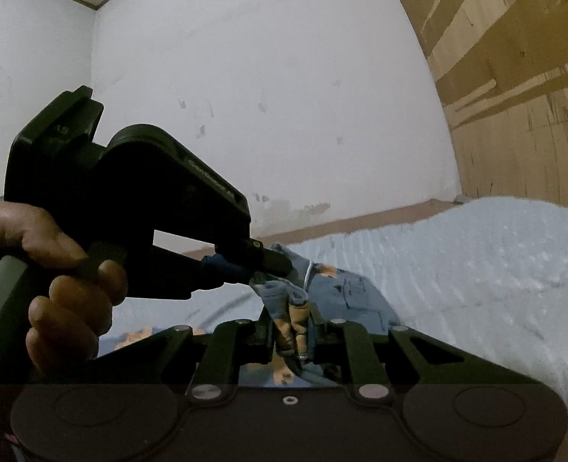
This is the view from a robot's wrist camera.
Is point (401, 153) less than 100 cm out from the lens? no
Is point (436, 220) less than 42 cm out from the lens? no
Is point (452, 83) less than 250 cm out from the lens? yes
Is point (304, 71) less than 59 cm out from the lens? no
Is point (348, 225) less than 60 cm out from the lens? no
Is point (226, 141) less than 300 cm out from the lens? yes
